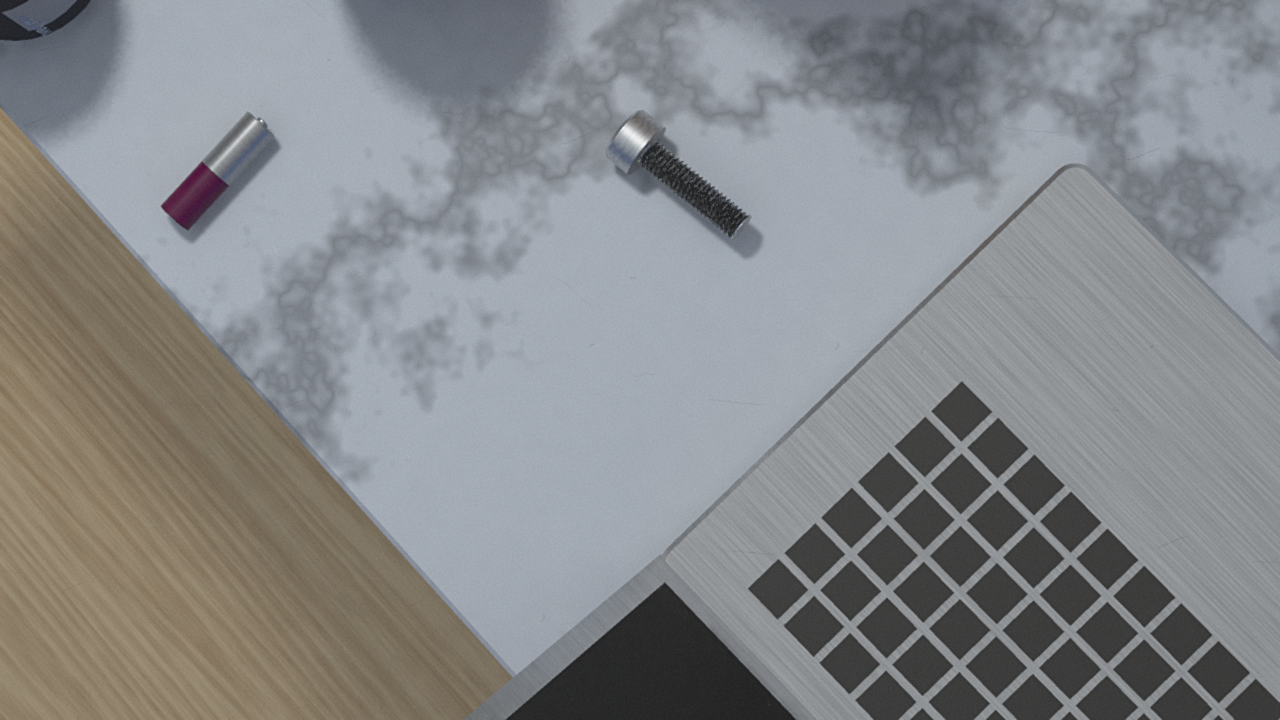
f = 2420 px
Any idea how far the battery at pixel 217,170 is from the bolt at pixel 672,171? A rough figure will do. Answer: 17 centimetres
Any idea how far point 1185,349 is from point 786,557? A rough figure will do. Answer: 17 centimetres
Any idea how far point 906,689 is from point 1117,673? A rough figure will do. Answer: 8 centimetres
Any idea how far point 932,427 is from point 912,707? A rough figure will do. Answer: 10 centimetres
